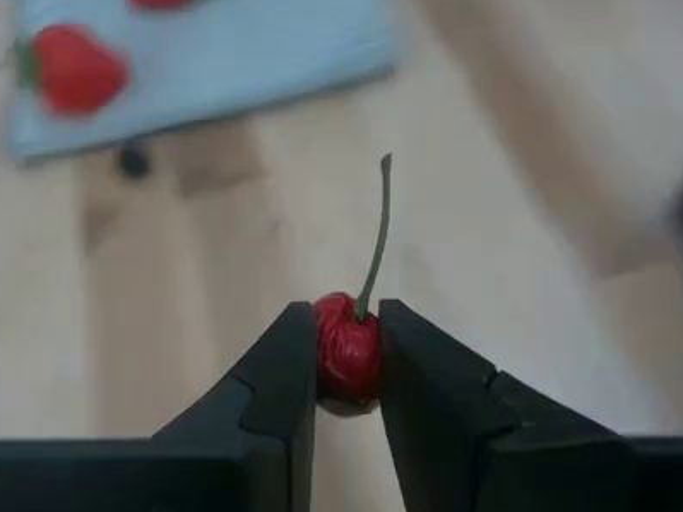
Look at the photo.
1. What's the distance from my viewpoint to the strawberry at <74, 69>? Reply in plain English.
The camera is separated from the strawberry at <74, 69> by 9.3 in.
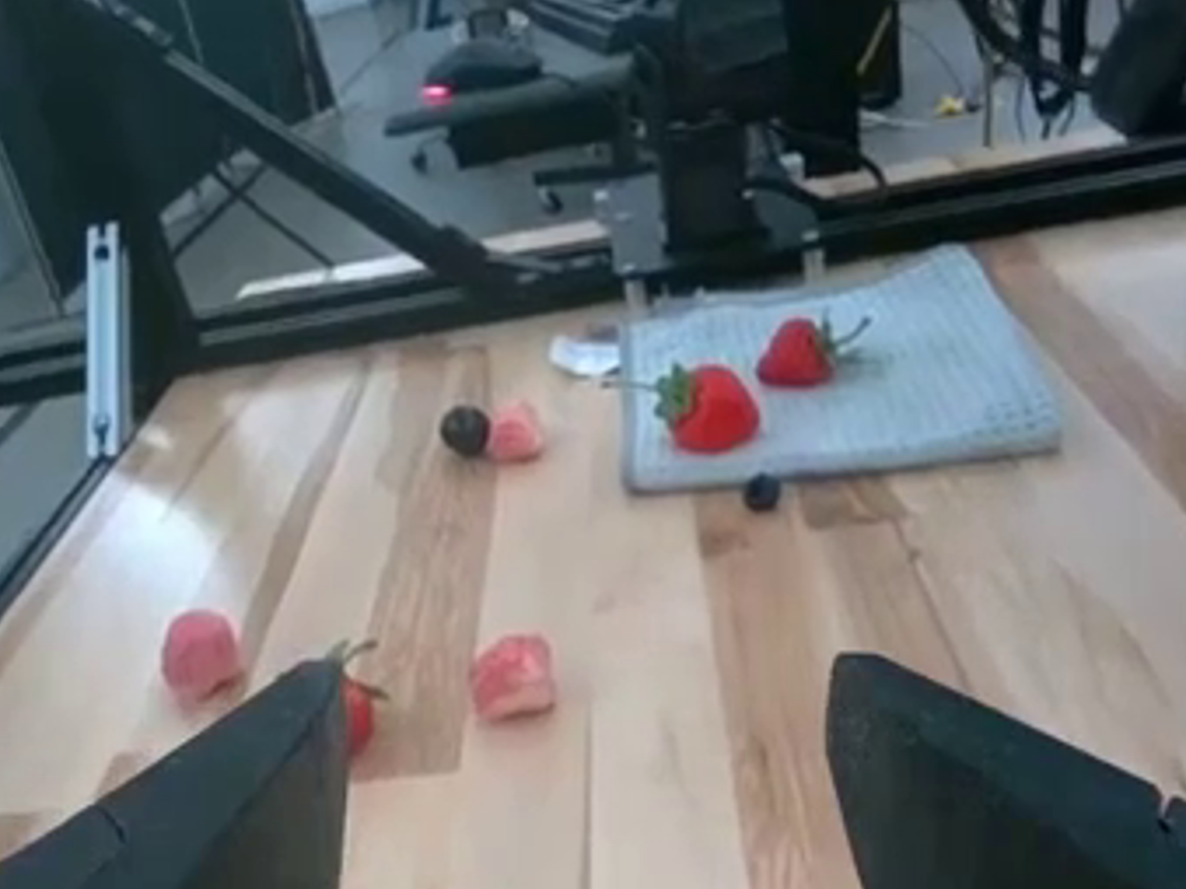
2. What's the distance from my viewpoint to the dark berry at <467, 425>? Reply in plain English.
The camera is separated from the dark berry at <467, 425> by 22.0 in.
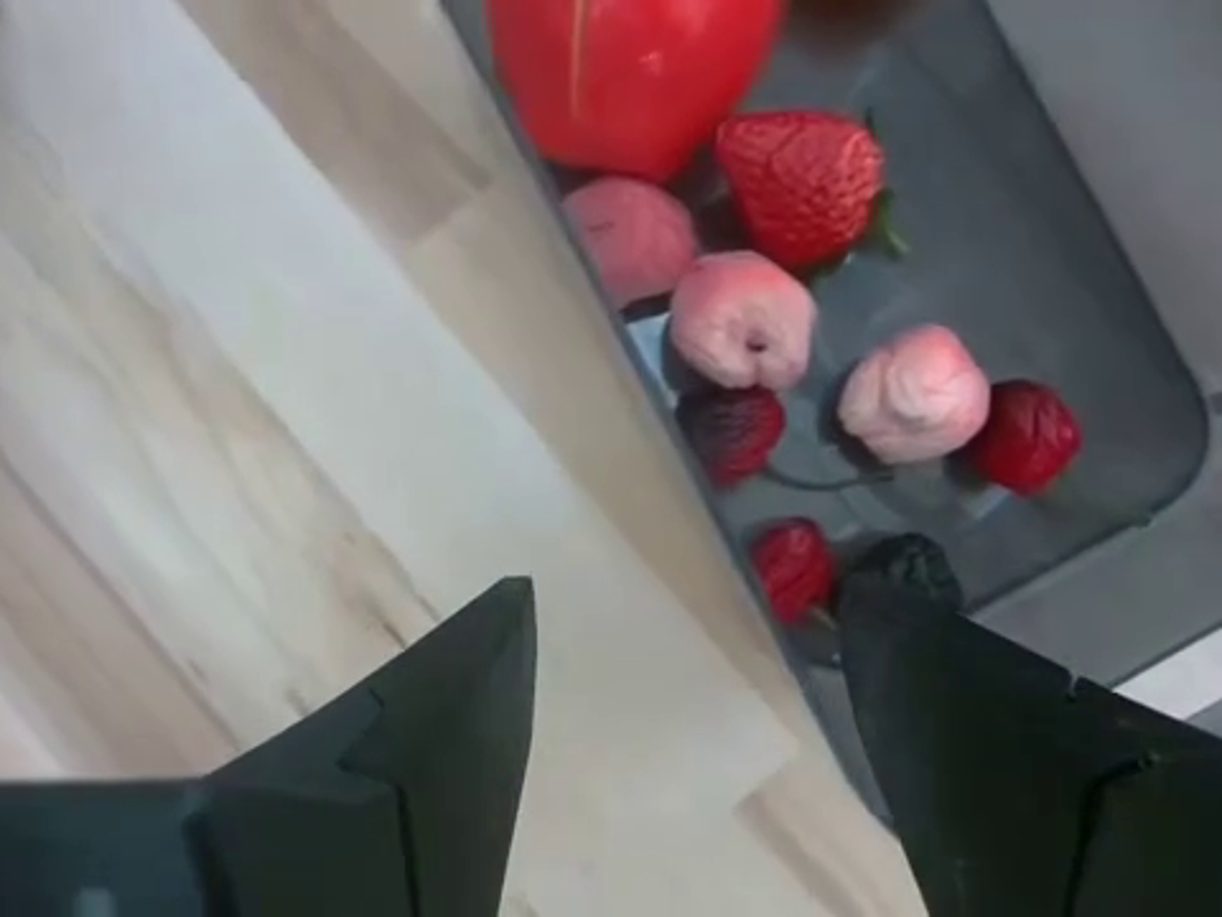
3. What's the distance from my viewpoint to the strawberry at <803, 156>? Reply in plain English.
The camera is separated from the strawberry at <803, 156> by 6.5 in.
